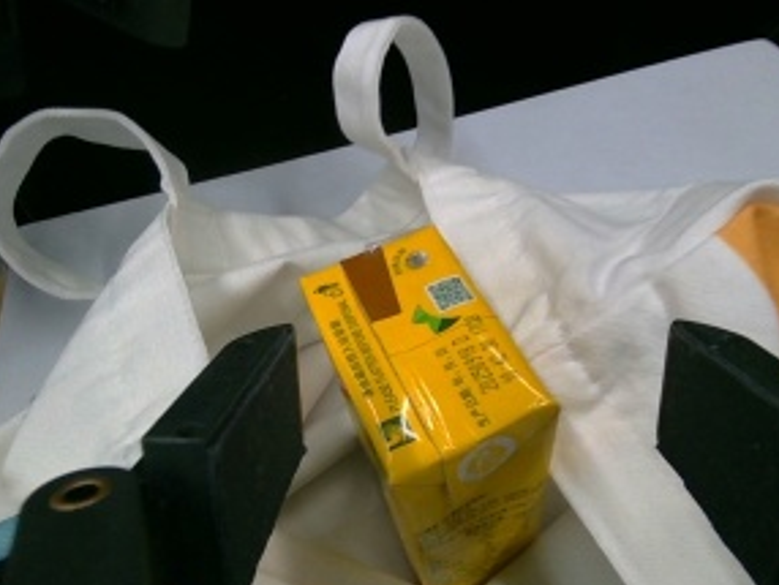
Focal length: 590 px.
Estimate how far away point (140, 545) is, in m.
0.055
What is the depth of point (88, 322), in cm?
16.8
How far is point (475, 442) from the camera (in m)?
0.121
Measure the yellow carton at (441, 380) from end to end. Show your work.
Real size ≈ 9.8 cm
Endpoints: (387, 244), (511, 555)
Size in the image = √((511 - 387)² + (555 - 244)²) = 335 px
